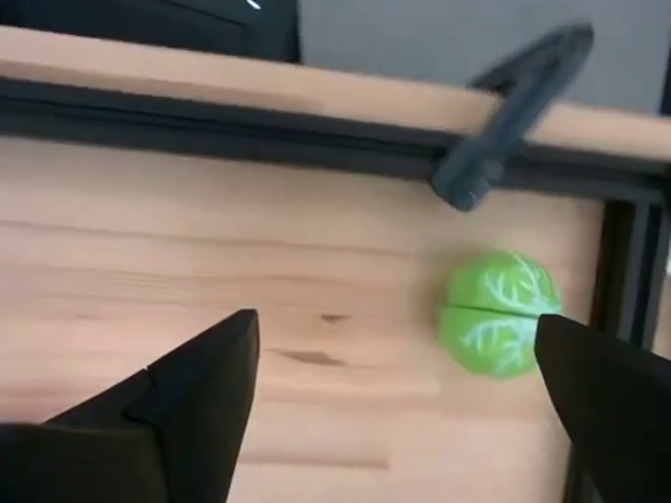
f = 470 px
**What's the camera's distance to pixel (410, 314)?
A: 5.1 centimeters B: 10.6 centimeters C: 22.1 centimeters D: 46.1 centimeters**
C: 22.1 centimeters

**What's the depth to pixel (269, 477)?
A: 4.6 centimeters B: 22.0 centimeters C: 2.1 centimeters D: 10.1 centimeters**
B: 22.0 centimeters

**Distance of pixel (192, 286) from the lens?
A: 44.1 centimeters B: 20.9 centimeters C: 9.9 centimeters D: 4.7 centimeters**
B: 20.9 centimeters

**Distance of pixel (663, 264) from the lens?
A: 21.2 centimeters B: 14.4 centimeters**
A: 21.2 centimeters

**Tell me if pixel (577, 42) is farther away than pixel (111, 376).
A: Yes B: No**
B: No

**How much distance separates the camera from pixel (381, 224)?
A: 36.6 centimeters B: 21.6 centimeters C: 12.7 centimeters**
B: 21.6 centimeters

